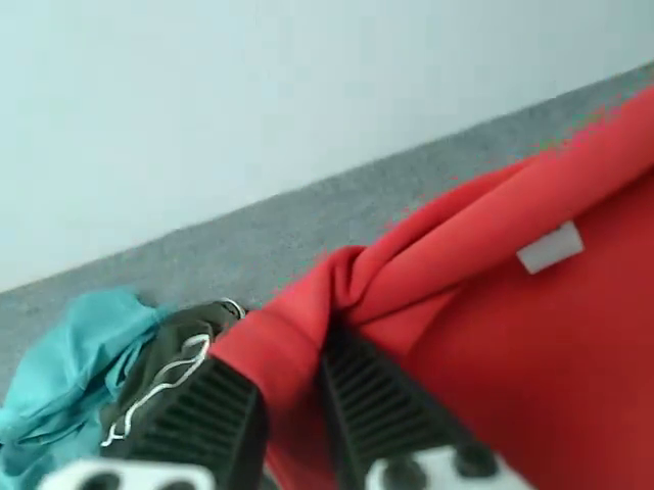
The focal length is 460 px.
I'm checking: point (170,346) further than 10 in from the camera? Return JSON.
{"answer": true}

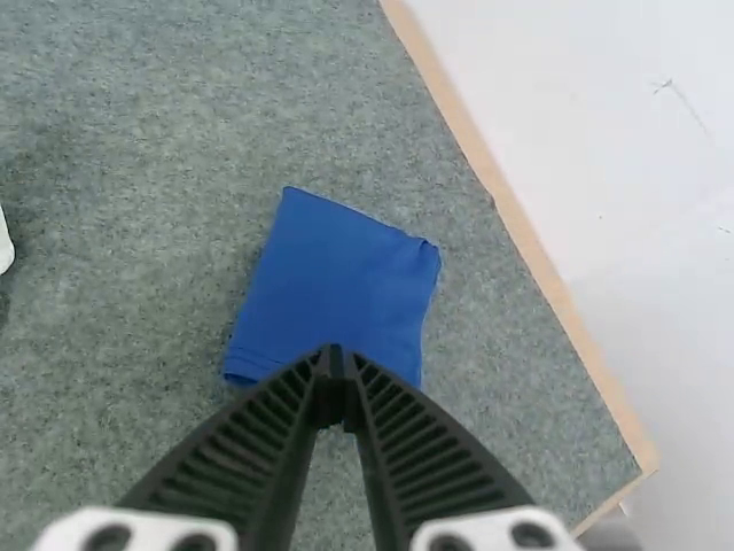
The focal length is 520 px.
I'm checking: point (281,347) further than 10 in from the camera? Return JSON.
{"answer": true}

